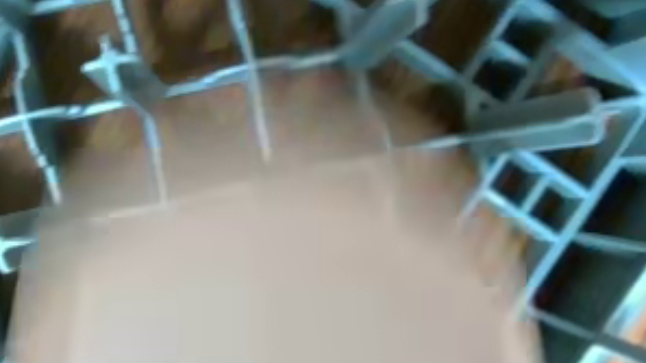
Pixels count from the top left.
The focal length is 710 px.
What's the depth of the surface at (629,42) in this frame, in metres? 0.25 m
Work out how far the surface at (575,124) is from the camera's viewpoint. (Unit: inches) 7 in
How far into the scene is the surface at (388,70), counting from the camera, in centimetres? 26 cm
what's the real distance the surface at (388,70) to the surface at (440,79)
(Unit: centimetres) 2 cm
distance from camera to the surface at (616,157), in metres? 0.27 m
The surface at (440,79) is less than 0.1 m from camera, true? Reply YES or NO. NO
